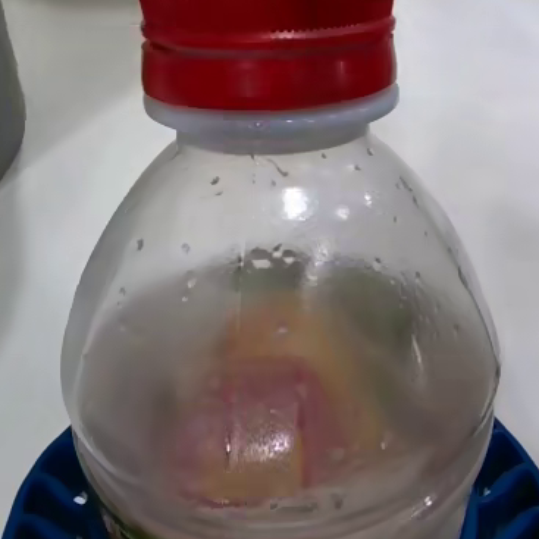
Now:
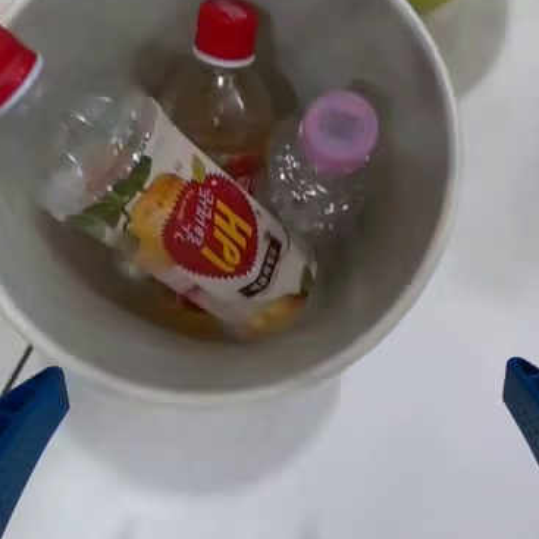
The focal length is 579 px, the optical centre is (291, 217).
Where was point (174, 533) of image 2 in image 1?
out of view
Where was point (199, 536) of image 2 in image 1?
out of view
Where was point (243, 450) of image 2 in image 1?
out of view
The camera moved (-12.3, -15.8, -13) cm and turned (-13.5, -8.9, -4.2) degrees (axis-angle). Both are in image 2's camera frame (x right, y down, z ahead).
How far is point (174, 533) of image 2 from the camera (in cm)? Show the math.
Same point in image 1: out of view, so can't triangulate
Depth by eye ≈ 42.1 cm
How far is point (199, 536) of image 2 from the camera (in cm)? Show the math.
Same point in image 1: out of view, so can't triangulate
Depth by eye ≈ 42.0 cm
